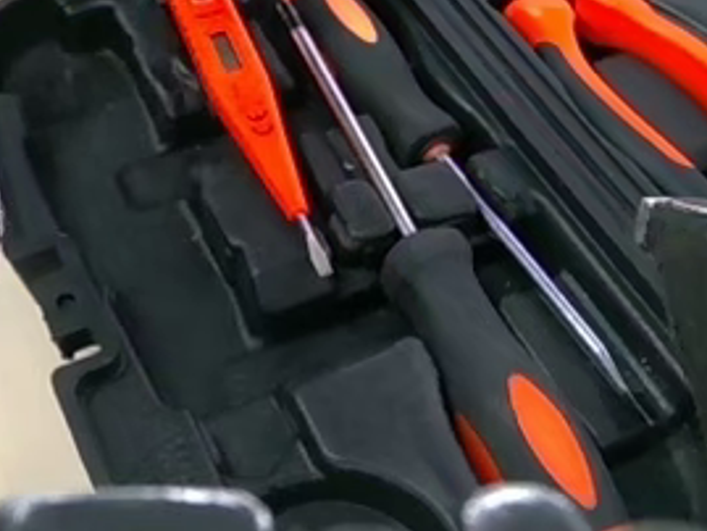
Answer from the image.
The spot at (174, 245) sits 11 in from the camera.
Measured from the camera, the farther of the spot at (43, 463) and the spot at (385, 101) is the spot at (385, 101).
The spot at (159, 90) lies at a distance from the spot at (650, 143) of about 5 in.
